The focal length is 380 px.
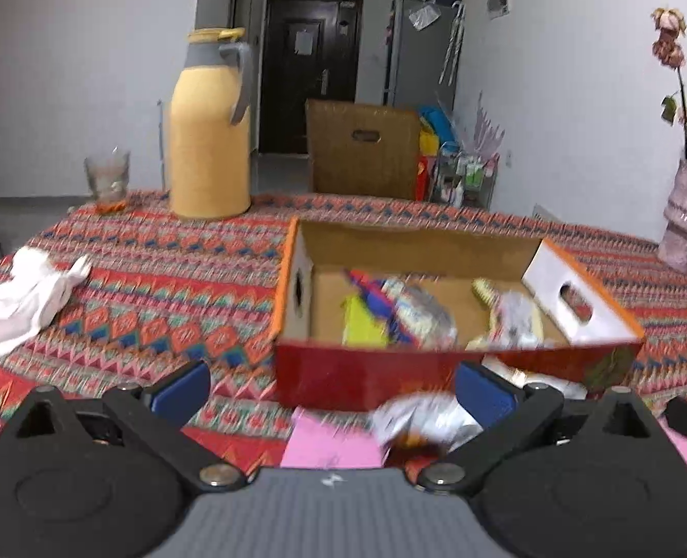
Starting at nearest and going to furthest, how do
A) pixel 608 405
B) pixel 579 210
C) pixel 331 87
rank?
pixel 608 405, pixel 579 210, pixel 331 87

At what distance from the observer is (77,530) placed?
3.7cm

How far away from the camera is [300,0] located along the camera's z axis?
12.405ft

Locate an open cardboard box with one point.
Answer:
(447, 376)

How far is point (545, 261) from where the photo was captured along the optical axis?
44.4 cm

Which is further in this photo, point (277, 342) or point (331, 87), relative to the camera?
point (331, 87)

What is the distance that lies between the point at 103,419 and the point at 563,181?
5.406ft

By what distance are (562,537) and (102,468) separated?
7.5 cm

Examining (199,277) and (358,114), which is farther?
(358,114)

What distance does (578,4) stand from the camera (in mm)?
1032

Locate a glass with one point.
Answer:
(107, 178)

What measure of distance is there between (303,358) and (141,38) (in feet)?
9.643

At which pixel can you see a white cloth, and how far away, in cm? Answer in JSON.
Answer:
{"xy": [26, 297], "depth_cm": 29.6}

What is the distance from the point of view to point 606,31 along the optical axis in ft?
3.009

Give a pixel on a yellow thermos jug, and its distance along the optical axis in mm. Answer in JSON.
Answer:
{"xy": [210, 130], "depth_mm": 527}

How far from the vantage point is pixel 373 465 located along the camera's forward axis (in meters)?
0.215

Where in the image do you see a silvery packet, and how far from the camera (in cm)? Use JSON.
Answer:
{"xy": [417, 415], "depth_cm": 22.7}

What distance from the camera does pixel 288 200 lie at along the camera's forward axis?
2.307 ft

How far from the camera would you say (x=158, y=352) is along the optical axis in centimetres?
30.8

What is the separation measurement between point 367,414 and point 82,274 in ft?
1.197

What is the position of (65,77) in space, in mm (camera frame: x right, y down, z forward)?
(-2215, -1593, 2144)

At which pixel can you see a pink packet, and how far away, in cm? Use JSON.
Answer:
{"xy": [330, 445], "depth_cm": 22.6}

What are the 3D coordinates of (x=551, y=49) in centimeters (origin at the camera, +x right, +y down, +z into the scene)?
(94.9, -102.6, 132.2)
